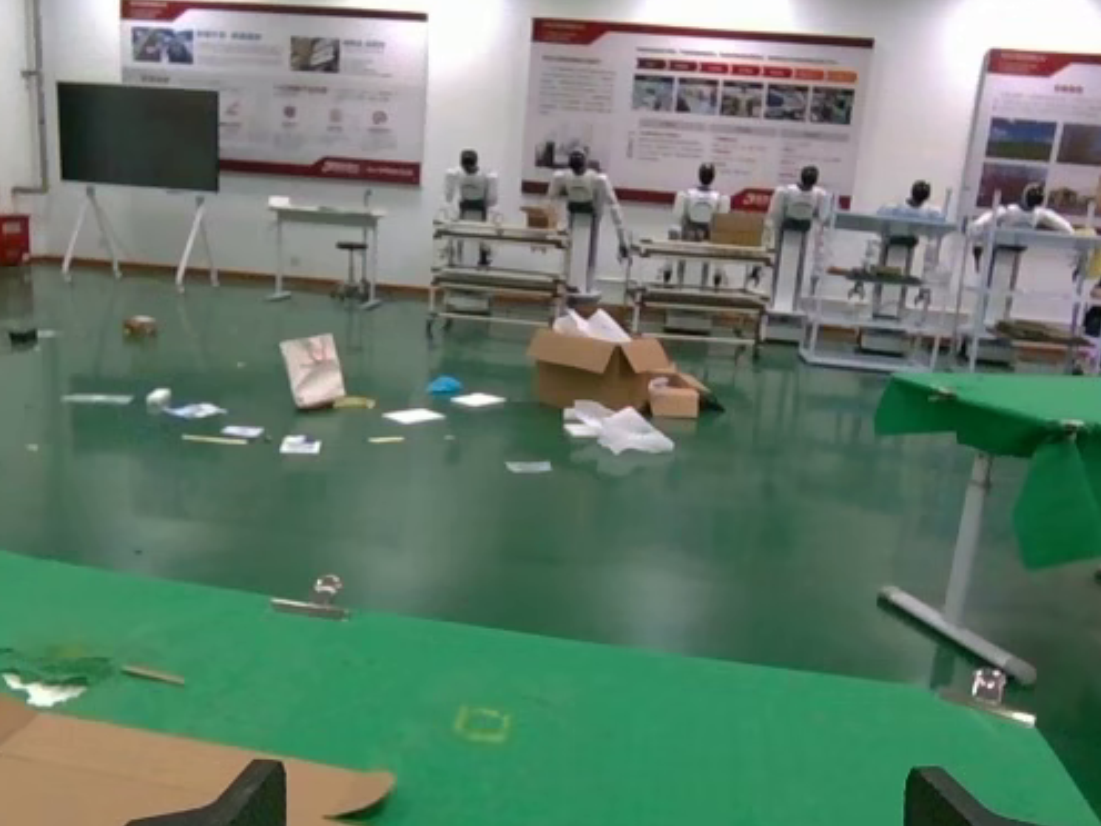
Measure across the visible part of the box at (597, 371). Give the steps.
True span ≈ 56.1 cm
Edges: (536, 367), (649, 376)
Span in the image = √((649 − 536)² + (376 − 367)²) = 113 px
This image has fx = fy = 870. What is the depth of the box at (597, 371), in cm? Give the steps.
Distance = focal length × true span ÷ span in the image = 870 × 56.1 ÷ 113 = 431.9 cm
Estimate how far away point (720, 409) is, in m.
4.489
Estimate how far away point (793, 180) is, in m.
6.102
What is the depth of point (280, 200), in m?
6.580
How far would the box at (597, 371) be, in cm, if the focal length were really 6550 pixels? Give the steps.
Distance = focal length × true span ÷ span in the image = 6550 × 56.1 ÷ 113 = 3251.8 cm
